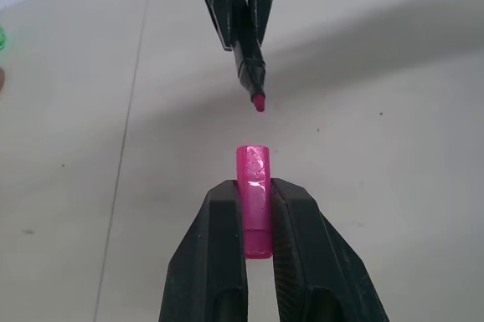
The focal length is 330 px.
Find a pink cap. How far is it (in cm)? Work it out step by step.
Pixel: (253, 157)
Opposite edges: (252, 145), (255, 258)
Apparent size = √((255 - 252)² + (258 - 145)²) = 113 px
Physical size ≈ 3.3 cm
Depth = focal length × physical size / apparent size = 330 × 3.3 / 113 = 9.6 cm
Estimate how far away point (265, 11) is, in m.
0.135
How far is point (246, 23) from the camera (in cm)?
13.3
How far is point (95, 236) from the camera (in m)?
0.291
